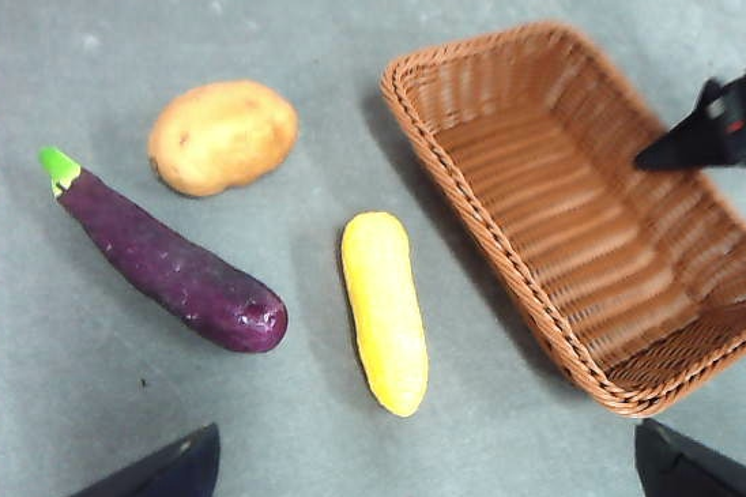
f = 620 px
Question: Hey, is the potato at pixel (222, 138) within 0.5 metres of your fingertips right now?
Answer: Yes

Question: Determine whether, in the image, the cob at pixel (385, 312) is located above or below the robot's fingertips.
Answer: Above

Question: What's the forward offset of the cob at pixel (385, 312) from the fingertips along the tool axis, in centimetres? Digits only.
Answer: 22.4

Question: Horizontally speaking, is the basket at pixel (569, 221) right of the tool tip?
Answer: Yes

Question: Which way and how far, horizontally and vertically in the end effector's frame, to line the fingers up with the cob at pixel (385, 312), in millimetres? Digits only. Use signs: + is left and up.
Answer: 25, -52

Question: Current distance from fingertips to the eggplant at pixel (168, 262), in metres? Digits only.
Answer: 0.253

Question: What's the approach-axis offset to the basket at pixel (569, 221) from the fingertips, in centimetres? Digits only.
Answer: 36.8

